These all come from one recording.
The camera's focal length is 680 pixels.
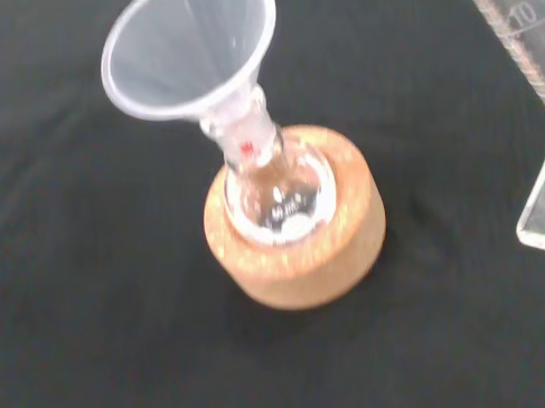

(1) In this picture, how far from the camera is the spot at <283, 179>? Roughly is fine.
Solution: around 11 in
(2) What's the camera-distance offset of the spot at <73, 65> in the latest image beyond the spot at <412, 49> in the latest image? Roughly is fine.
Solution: around 4 in
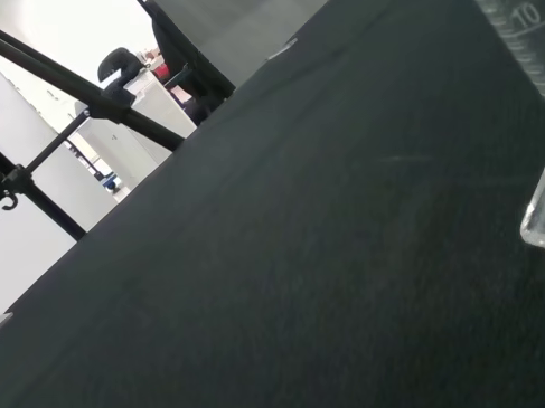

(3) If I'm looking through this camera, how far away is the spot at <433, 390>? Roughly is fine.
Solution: around 6 in
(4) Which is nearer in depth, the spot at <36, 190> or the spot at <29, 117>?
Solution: the spot at <36, 190>
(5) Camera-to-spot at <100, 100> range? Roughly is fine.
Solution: around 28 in
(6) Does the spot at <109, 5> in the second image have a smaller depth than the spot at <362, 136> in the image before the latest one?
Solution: no
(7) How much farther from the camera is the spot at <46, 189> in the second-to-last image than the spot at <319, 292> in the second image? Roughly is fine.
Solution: 8 in
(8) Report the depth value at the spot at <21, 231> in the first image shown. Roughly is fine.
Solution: around 16 in
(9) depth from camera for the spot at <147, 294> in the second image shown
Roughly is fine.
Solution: around 13 in
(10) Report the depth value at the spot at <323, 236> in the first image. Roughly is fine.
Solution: around 11 in
